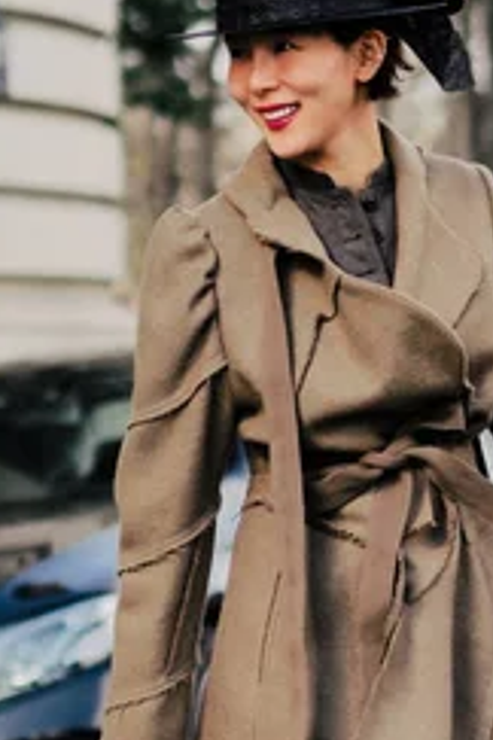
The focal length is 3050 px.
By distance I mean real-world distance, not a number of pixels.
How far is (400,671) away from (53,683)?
436 centimetres

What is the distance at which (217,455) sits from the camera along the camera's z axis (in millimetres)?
3917

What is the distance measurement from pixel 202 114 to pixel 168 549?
2316 cm

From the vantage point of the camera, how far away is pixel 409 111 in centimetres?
4511

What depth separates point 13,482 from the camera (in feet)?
30.5

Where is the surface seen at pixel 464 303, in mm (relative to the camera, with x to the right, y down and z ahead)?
(278, -86, 3898)

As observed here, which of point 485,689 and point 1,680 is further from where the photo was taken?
point 1,680

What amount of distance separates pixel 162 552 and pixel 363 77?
0.67 meters

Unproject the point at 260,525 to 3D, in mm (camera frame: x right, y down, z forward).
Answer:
(17, 198, 3890)

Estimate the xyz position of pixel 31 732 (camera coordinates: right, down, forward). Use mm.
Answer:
(-561, 947, 7985)

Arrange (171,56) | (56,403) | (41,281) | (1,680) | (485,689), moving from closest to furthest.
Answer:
(485,689) → (1,680) → (56,403) → (41,281) → (171,56)

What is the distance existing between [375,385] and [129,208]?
152 feet

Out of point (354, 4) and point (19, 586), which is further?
point (19, 586)

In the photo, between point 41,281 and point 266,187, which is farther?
point 41,281

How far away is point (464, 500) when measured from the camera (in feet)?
12.8

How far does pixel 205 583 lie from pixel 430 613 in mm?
361

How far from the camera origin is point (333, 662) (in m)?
3.80

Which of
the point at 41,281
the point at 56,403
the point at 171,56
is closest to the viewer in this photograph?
the point at 56,403

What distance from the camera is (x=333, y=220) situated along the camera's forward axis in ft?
12.9

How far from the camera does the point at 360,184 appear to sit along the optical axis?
157 inches

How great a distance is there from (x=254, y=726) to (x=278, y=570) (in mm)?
197

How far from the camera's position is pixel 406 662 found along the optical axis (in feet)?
12.3

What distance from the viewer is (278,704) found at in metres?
3.79
